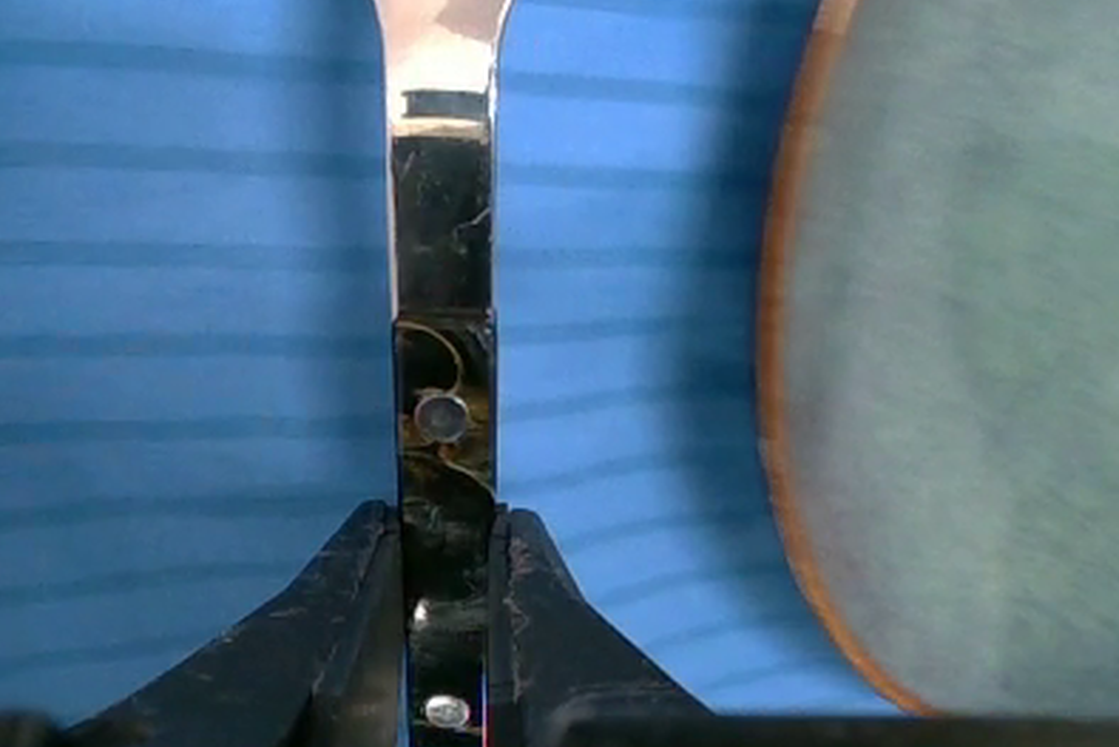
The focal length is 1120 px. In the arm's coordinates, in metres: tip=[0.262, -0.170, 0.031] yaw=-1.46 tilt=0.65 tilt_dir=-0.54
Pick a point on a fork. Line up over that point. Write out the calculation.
Fork: at (447, 143)
Where the gripper would land: (407, 484)
Error right in the image ≈ -0.003 m
Error up in the image ≈ 0.053 m
Image right, in the arm's axes = (cos(yaw), sin(yaw)) = (cos(-1.46), sin(-1.46)) = (0.111, -0.994)
Image up, in the arm's axes = (-sin(yaw), cos(yaw)) = (0.994, 0.111)
Move = error right × image right + error up × image up = -0.003 × (0.111, -0.994) + 0.053 × (0.994, 0.111) = (0.052, 0.009) m
New position = tip + move = (0.262, -0.170) + (0.052, 0.009) = (0.314, -0.161) m
Length of the move = √(0.052² + 0.009²) = 0.053 m
Lined up before moving (within 0.02 m)? 0.053 ≥ 0.02, so no
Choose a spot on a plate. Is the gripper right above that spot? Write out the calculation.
Plate: at (1109, 228)
Where the gripper would land: (407, 484)
Error right in the image ≈ 0.127 m
Error up in the image ≈ 0.028 m
Image right, in the arm's axes = (cos(yaw), sin(yaw)) = (cos(-1.46), sin(-1.46)) = (0.111, -0.994)
Image up, in the arm's axes = (-sin(yaw), cos(yaw)) = (0.994, 0.111)
Move = error right × image right + error up × image up = 0.127 × (0.111, -0.994) + 0.028 × (0.994, 0.111) = (0.042, -0.123) m
New position = tip + move = (0.262, -0.170) + (0.042, -0.123) = (0.304, -0.293) m
Length of the move = √(0.042² + (-0.123)²) = 0.130 m
Lined up (within 0.02 m)? 0.130 ≥ 0.02, so no
